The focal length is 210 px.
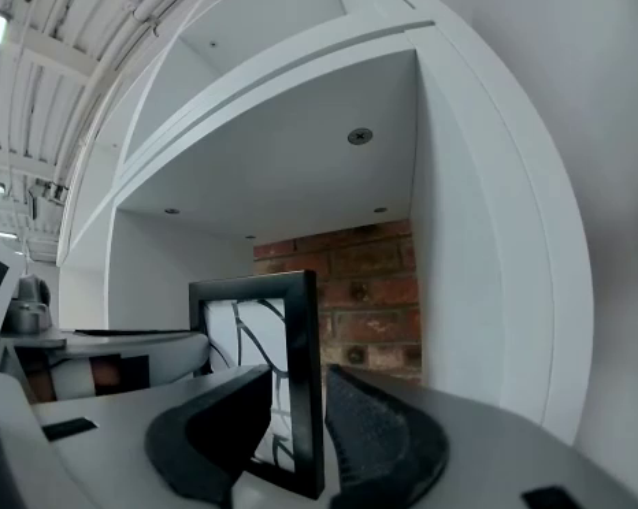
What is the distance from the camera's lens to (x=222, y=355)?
0.134 m

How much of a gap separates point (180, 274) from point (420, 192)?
0.843 feet

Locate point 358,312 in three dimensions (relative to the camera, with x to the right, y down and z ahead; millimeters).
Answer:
(69, 101, 355)

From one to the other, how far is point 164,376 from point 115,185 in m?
0.199

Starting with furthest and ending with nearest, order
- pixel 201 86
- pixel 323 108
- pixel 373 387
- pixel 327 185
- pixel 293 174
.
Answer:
pixel 201 86 → pixel 327 185 → pixel 293 174 → pixel 323 108 → pixel 373 387

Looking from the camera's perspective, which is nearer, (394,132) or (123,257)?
(394,132)

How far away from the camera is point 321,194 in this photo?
0.611ft

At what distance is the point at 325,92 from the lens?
0.083 meters

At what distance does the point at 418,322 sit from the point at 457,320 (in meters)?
0.257

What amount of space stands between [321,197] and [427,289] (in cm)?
13.0

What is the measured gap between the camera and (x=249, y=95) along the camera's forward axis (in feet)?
0.290

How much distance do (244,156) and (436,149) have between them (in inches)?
4.27

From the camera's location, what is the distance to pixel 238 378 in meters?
0.077

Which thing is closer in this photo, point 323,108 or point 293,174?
point 323,108

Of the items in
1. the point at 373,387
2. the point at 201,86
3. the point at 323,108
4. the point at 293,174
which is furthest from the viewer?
the point at 201,86

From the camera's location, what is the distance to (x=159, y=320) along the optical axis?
0.177 meters

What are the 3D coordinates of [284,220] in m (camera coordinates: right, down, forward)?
(-0.041, -0.040, 0.245)

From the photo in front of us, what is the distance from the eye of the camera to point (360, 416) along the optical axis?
67 mm

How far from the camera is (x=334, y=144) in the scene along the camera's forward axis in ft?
0.397

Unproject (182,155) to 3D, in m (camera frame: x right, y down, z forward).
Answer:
(-0.084, -0.064, 0.108)

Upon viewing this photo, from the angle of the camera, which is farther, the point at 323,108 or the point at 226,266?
the point at 226,266

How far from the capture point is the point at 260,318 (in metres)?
0.123

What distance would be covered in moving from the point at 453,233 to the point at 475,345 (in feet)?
0.157
